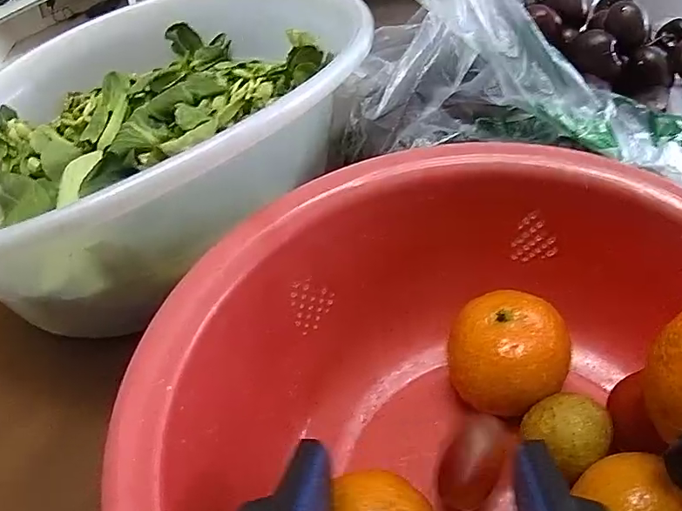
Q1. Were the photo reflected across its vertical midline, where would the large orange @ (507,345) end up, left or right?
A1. left

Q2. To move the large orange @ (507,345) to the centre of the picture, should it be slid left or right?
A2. left

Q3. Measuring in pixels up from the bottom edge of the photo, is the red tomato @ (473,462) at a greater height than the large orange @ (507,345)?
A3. no

